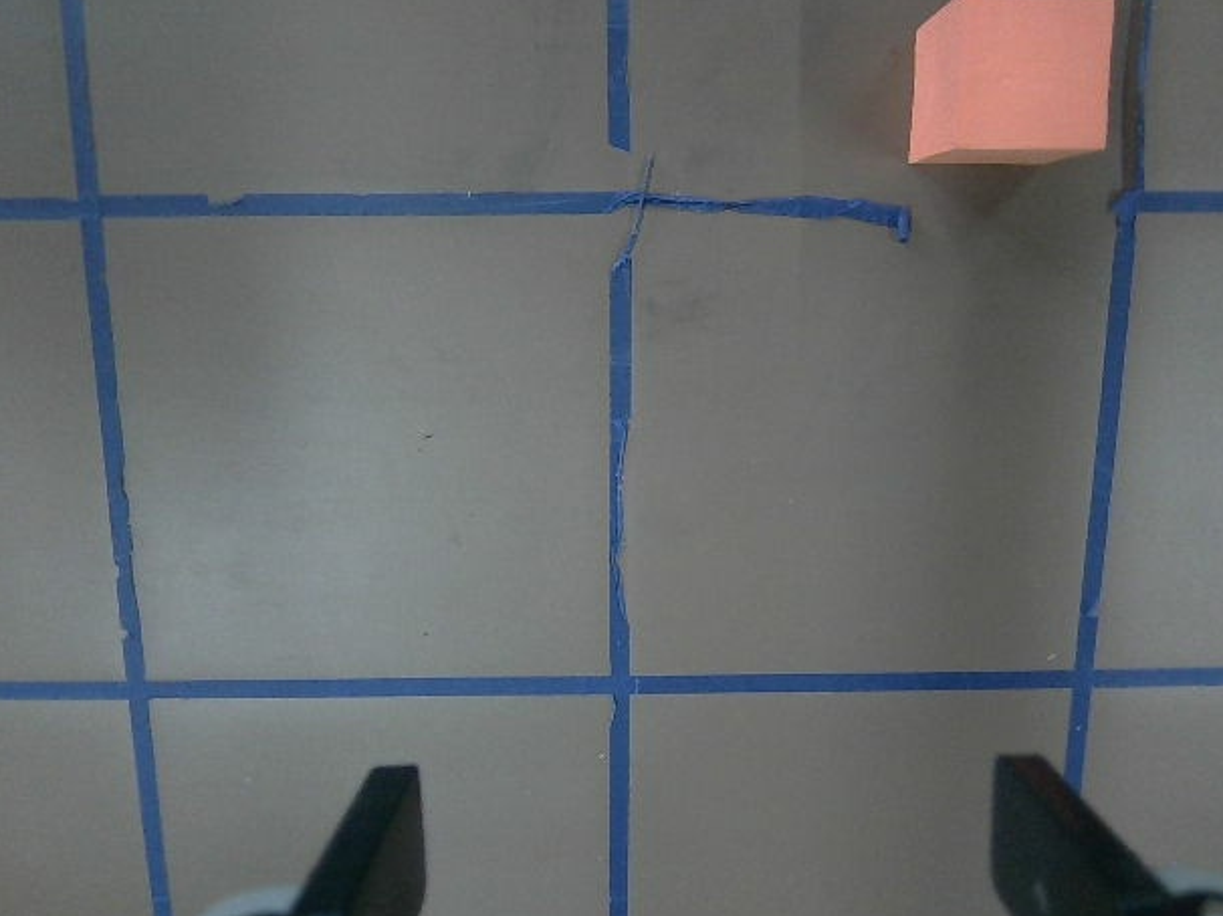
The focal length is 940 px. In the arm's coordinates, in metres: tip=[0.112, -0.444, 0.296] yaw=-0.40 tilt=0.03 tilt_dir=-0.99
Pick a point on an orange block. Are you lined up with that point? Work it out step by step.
Orange block: at (1012, 63)
Spot straight below the gripper: (646, 489)
Error right in the picture ~ 0.146 m
Error up in the picture ~ 0.179 m
Picture right, in the arm's axes = (cos(yaw), sin(yaw)) = (cos(-0.40), sin(-0.40)) = (0.921, -0.389)
Picture up, in the arm's axes = (-sin(yaw), cos(yaw)) = (0.389, 0.921)
Move = error right * picture right + error up * picture up = 0.146 * (0.921, -0.389) + 0.179 * (0.389, 0.921) = (0.204, 0.108) m
New position = tip + move = (0.112, -0.444) + (0.204, 0.108) = (0.316, -0.336) m
Length of the move = sqrt(0.204**2 + 0.108**2) = 0.231 m
Lined up (within 0.02 m)? 0.231 >= 0.02, so no
